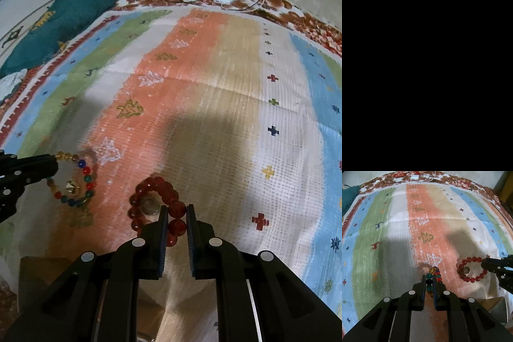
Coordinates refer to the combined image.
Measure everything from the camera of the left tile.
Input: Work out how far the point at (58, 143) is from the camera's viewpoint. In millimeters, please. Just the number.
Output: 210
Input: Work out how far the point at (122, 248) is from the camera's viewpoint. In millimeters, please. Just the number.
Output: 73
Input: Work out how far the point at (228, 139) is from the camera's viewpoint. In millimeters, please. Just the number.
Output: 183
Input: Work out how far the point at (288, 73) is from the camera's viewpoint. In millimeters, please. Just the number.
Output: 214
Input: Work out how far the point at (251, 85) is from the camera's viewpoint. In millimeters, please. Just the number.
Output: 208
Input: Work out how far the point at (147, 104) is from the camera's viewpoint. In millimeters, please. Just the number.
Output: 212
